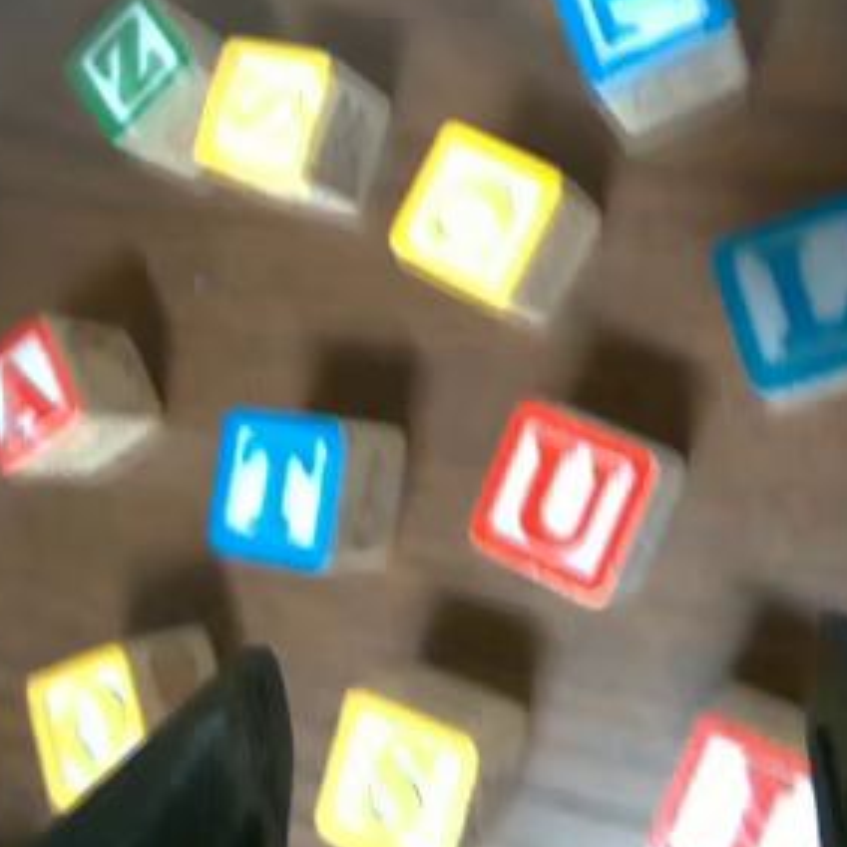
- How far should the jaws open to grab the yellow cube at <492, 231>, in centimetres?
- 4.0 cm
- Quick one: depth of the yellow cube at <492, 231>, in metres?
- 0.196 m
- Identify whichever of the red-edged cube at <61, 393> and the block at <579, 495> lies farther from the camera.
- the red-edged cube
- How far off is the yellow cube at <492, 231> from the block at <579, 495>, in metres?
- 0.055 m
